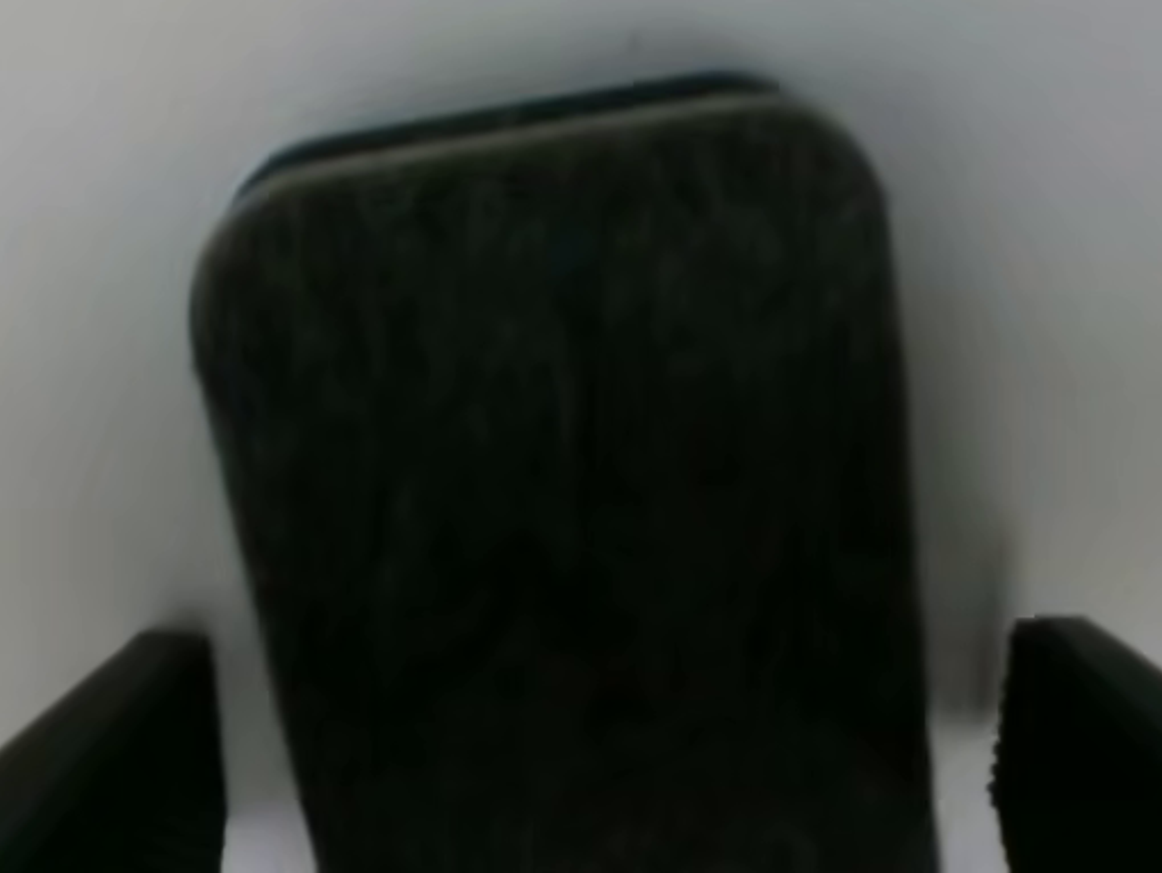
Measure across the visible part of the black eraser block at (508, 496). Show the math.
Real size ~ 5.3 cm
Opposite edges: (233, 516), (911, 468)
Size in the image = sqrt((911 - 233)**2 + (516 - 468)**2) = 680 px
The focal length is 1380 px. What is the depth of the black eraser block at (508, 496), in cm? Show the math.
Depth = focal length * real size / size in the image = 1380 * 5.3 / 680 = 10.8 cm
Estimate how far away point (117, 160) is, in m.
0.110
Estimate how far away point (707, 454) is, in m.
0.105
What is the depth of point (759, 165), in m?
0.101
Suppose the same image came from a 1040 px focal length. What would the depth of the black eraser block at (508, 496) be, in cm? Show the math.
Depth = focal length * real size / size in the image = 1040 * 5.3 / 680 = 8.1 cm
